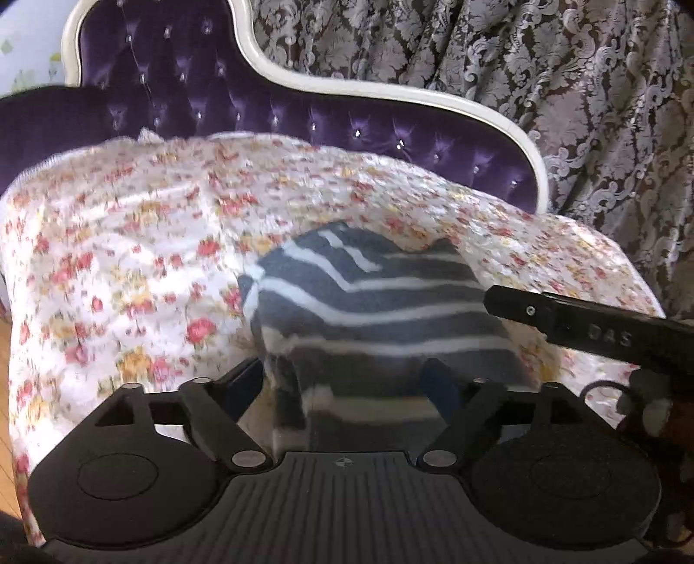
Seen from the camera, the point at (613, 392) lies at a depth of 23cm.
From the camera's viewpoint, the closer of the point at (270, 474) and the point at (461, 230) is the point at (270, 474).
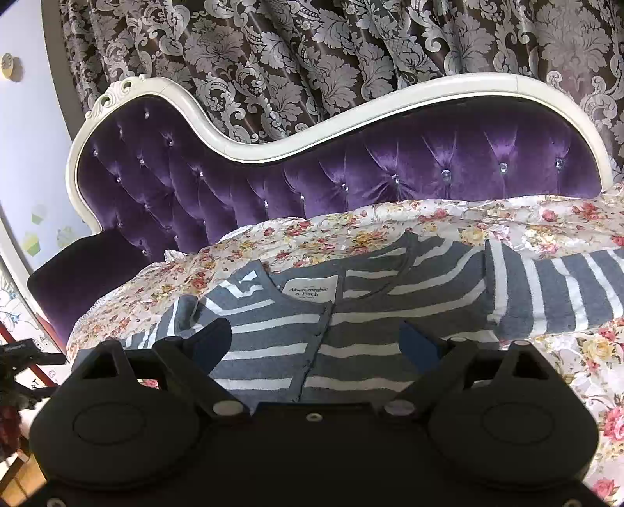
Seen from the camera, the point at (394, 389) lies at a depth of 19cm.
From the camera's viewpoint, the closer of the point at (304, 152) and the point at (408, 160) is the point at (408, 160).
